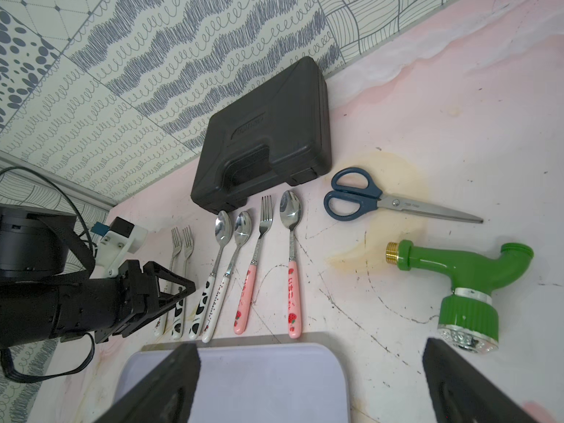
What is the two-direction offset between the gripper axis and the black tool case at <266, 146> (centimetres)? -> 6.2 left and 1.4 up
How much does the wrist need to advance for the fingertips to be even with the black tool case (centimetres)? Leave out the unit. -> 28.9
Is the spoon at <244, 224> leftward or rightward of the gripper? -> left
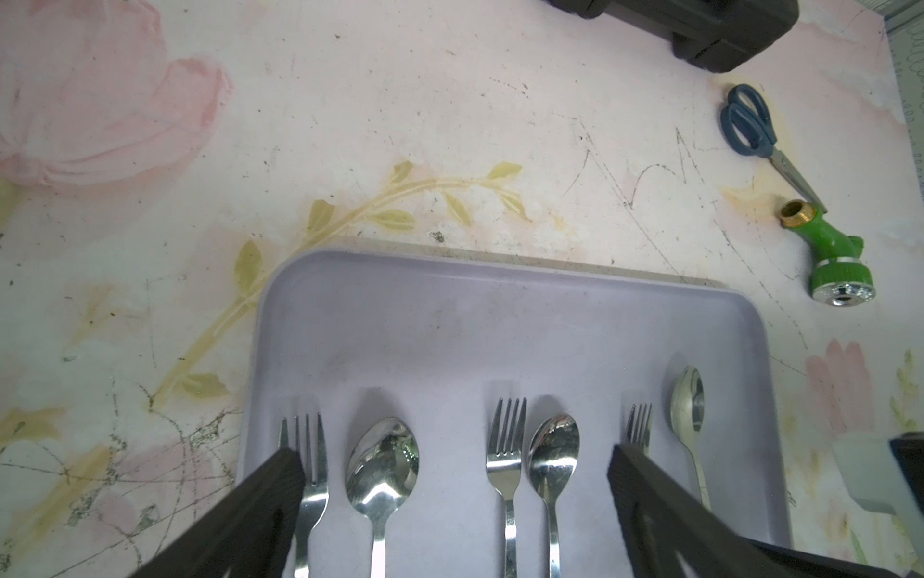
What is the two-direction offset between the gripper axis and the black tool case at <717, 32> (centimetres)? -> 21.9 right and 14.1 up
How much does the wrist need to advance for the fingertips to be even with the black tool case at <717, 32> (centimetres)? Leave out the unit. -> 26.9
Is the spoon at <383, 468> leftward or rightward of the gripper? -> left
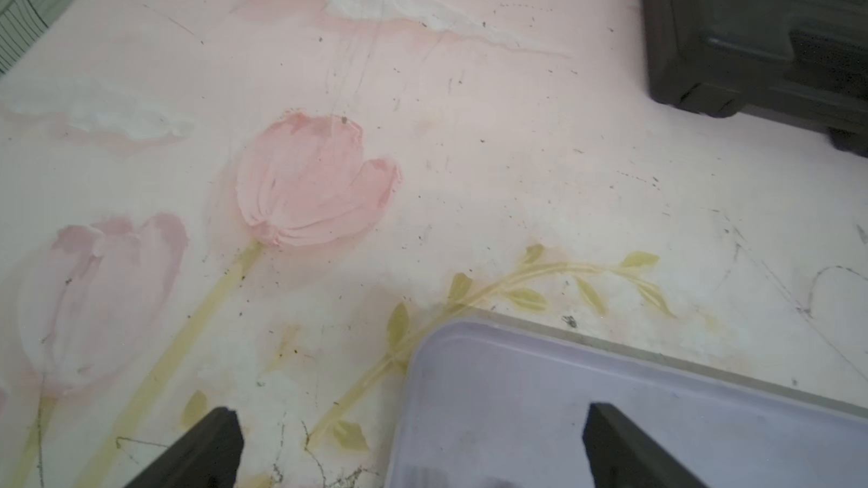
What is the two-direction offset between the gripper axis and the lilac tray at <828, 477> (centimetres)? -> 23.0 right and 12.1 down
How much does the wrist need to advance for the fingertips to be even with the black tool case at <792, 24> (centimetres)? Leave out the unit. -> 24.3
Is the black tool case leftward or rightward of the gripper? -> right
